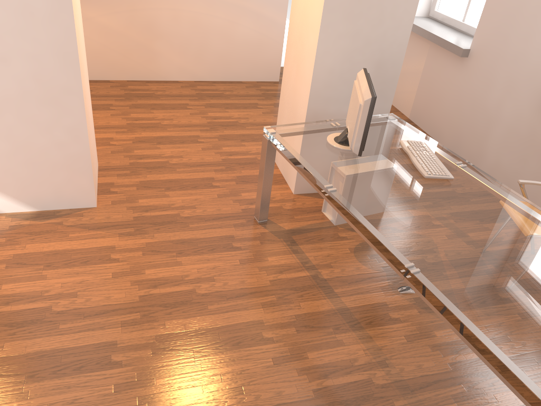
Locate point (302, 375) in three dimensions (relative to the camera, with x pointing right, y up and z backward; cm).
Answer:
(16, -89, -242)

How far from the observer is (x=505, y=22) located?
4.06m

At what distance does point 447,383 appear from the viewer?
2.47 meters

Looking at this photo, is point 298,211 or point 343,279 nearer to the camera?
point 343,279

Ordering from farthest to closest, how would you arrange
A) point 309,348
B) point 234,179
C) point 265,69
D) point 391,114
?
point 265,69, point 234,179, point 391,114, point 309,348

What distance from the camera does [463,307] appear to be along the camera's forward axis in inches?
73.9

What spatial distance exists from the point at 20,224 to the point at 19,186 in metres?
0.26

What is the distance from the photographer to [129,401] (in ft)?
7.20

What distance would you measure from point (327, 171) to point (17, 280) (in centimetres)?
193

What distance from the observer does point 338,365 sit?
2.49 metres

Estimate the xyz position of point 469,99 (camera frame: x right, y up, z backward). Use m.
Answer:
(1.93, 1.01, -4.55)

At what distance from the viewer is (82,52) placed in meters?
3.13

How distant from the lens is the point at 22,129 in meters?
2.98

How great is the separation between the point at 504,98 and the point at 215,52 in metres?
3.28

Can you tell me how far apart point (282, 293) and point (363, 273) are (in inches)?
23.7

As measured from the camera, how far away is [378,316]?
2.82 m

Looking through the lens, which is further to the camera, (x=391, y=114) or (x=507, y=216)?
(x=391, y=114)

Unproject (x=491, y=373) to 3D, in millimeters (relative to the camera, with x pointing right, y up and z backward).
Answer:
(1203, -929, -2555)

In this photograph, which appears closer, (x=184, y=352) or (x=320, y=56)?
(x=184, y=352)

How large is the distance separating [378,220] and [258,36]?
407 cm

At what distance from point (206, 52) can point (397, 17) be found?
2982 millimetres

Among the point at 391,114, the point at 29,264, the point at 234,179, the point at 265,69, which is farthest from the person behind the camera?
the point at 265,69

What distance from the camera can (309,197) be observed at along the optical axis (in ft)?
12.6
